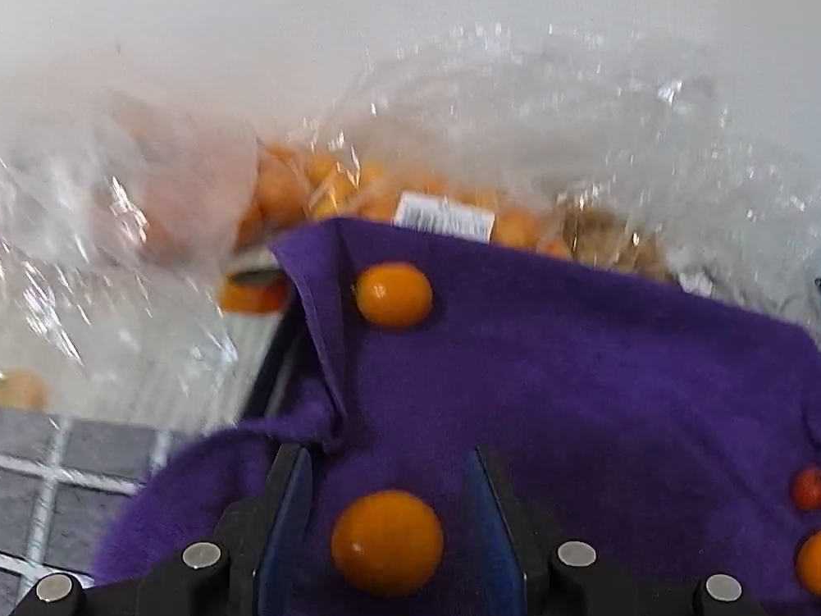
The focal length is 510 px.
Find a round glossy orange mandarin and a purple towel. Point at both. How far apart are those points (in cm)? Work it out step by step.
Round glossy orange mandarin: pixel (394, 296), depth ≈ 23.5 cm
Purple towel: pixel (644, 411), depth ≈ 22.9 cm
Difference across the image ≈ 13.8 cm
Depth difference = 23.5 − 22.9 = 0.6 cm
Distance = √(difference across the image² + depth difference²) = √(13.8² + 0.6²) = 13.8 cm
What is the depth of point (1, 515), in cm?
13.8
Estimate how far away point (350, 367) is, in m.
0.223
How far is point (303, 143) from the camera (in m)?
0.307
